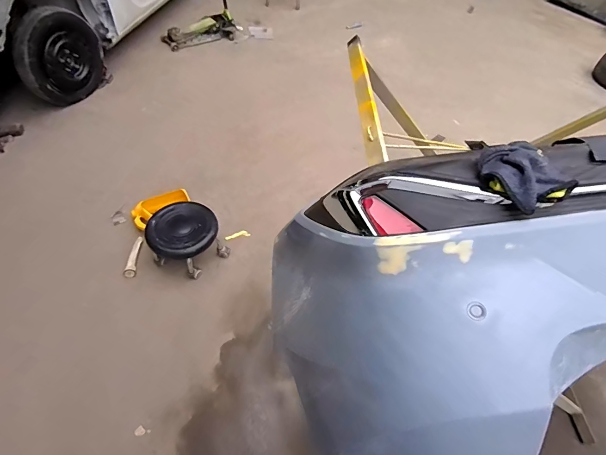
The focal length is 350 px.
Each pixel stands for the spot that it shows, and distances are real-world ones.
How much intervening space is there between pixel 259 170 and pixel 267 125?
429 mm

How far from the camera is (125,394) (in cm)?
126.7

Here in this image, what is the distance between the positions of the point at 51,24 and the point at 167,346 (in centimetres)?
183.5

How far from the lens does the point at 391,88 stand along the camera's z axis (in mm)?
2361

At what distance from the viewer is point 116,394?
1262 millimetres

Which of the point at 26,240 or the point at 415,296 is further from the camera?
the point at 26,240

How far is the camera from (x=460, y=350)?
488 millimetres

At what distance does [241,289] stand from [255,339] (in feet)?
0.841

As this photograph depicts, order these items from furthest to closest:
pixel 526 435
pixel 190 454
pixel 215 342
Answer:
pixel 215 342 → pixel 190 454 → pixel 526 435

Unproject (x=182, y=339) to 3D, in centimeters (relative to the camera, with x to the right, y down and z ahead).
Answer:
(-48.7, 45.3, 140.1)

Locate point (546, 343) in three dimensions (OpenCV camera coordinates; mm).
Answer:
(325, 155, 461)

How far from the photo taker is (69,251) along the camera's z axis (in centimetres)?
157.9

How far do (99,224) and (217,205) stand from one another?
56.2cm

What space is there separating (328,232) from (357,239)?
0.090m

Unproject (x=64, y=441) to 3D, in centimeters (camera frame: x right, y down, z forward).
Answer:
(-80.8, 72.2, 116.8)

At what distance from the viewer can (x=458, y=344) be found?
0.490 m

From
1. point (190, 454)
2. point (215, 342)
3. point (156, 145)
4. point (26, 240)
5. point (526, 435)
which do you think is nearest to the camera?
point (526, 435)

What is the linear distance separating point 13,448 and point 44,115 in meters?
1.784

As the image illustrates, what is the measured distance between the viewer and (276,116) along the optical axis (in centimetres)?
235.9

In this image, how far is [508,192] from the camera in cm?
51.1

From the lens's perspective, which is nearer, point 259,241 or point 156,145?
point 259,241

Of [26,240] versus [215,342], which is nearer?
[215,342]

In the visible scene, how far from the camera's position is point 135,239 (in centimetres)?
162.3
